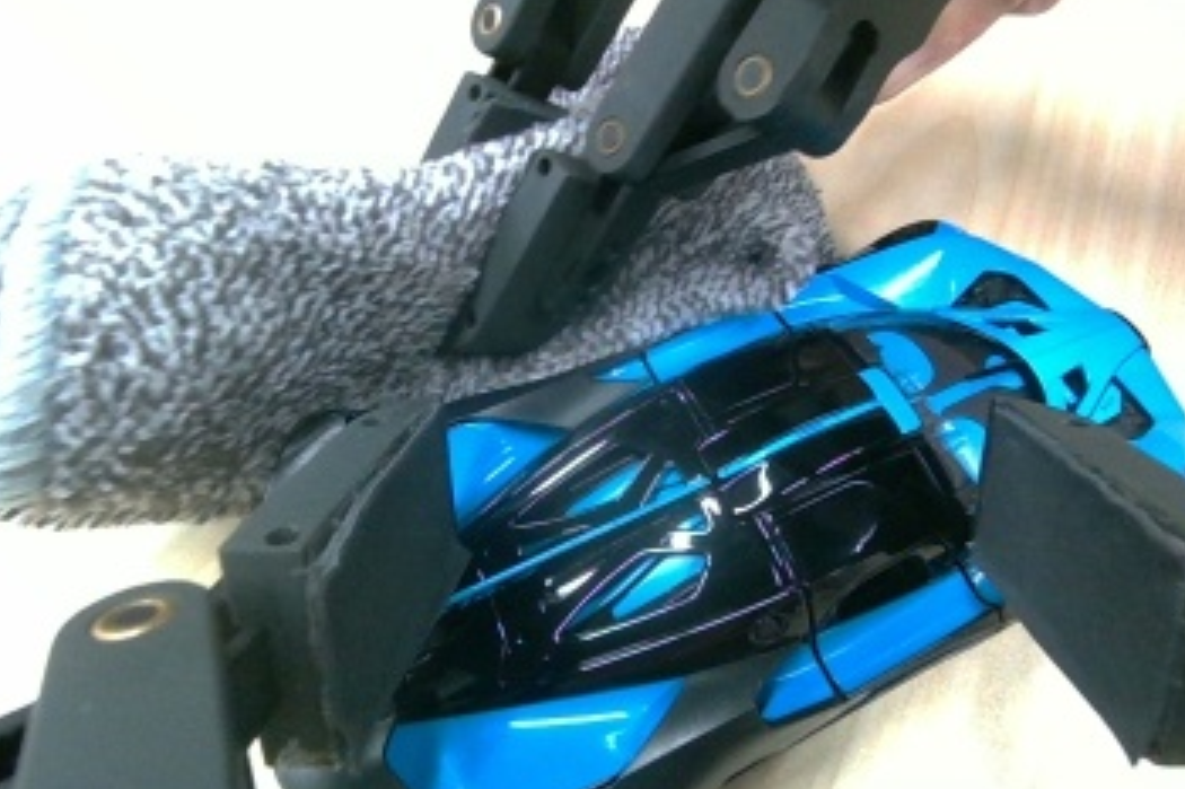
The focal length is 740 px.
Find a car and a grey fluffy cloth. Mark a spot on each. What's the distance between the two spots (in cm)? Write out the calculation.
Car: pixel (716, 489), depth ≈ 10.3 cm
Grey fluffy cloth: pixel (191, 303), depth ≈ 8.9 cm
Offset across the image ≈ 6.9 cm
Depth offset = 10.3 - 8.9 = 1.4 cm
Total distance = √(offset across the image² + depth offset²) = √(6.9² + 1.4²) = 7.0 cm
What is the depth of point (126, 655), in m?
0.054
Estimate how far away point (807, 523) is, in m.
0.102
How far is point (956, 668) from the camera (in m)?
0.120
